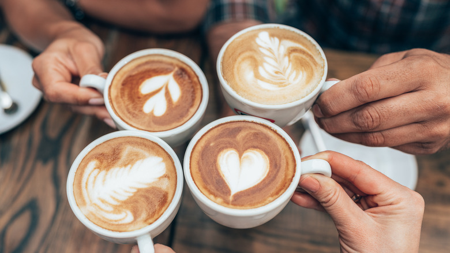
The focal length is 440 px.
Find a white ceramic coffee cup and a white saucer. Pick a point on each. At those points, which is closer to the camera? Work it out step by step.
White ceramic coffee cup: at (254, 212), depth ≈ 34.0 cm
White saucer: at (367, 155), depth ≈ 49.8 cm
Depths: 34.0 < 49.8
Closer: white ceramic coffee cup
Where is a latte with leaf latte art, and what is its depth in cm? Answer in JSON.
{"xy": [125, 183], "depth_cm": 37.4}
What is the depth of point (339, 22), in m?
0.649
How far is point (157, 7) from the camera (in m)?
0.594
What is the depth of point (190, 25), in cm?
59.6
